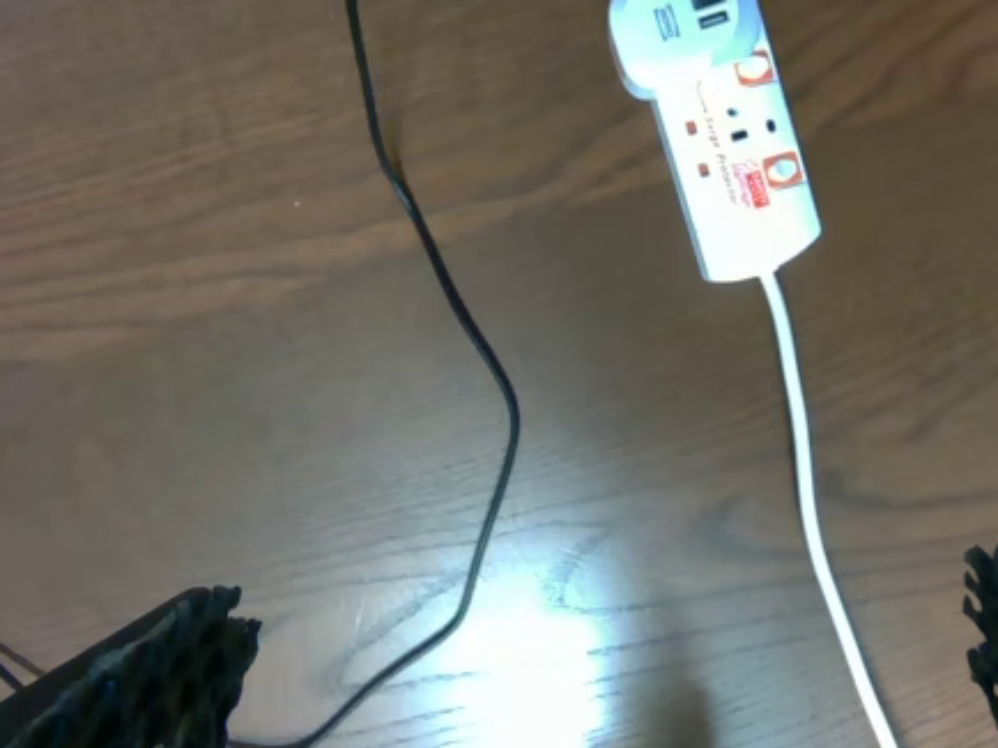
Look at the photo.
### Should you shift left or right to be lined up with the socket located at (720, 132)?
Right, no doubt.

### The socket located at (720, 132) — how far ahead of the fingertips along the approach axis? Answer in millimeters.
The socket located at (720, 132) is 322 millimeters ahead.

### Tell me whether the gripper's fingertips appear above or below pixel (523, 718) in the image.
In the image, the gripper's fingertips are above pixel (523, 718).

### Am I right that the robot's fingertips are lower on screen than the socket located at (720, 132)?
Yes.

